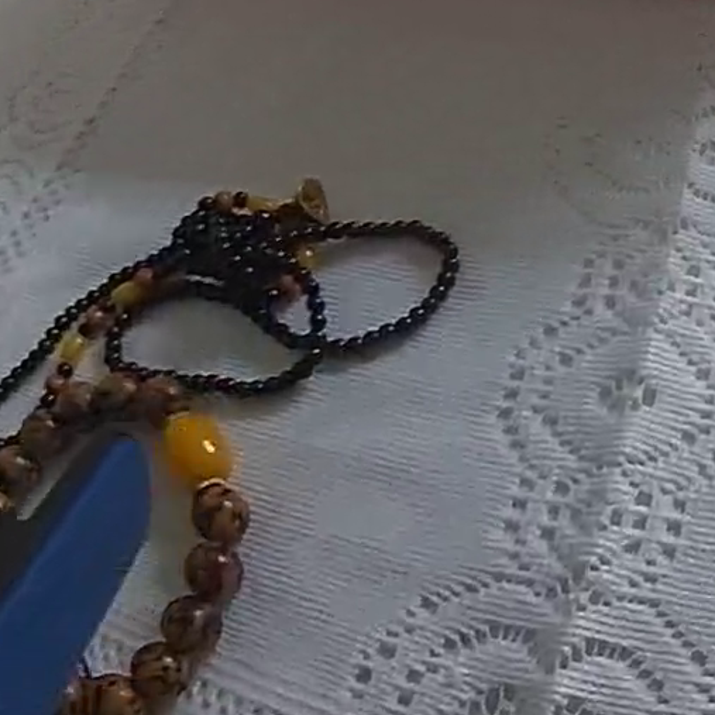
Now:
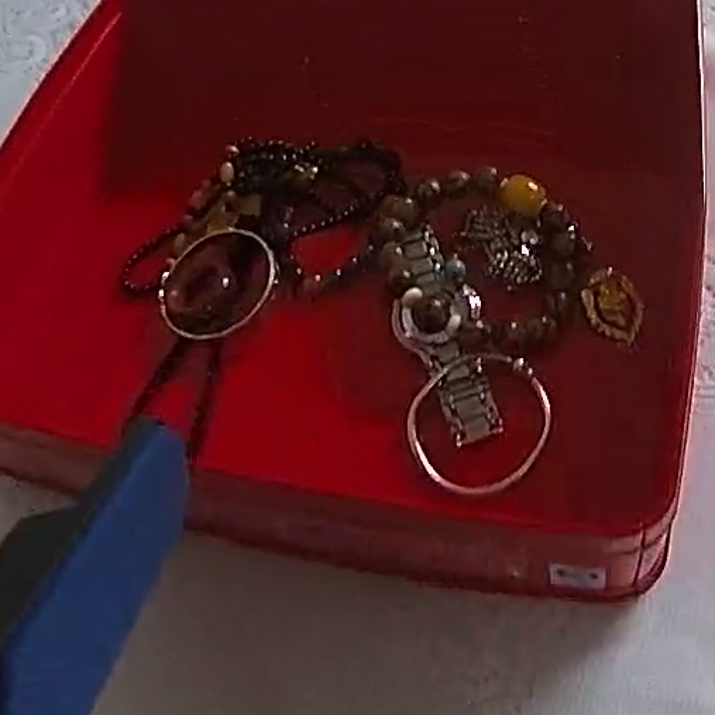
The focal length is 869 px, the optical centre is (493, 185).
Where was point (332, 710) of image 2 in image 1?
[536, 83]
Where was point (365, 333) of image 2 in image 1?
out of view
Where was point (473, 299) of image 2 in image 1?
out of view
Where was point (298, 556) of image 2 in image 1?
out of view
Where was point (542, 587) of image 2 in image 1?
out of view
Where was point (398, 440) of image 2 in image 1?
out of view
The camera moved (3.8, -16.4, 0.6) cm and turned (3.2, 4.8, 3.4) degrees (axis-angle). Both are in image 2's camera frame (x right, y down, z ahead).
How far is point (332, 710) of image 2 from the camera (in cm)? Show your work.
Match in image 1: (536, 83)
Lens distortion: too large to triangulate
Estimated depth ≈ 21.4 cm
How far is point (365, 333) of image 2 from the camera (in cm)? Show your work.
Match in image 1: out of view, so can't triangulate
Estimated depth ≈ 30.0 cm
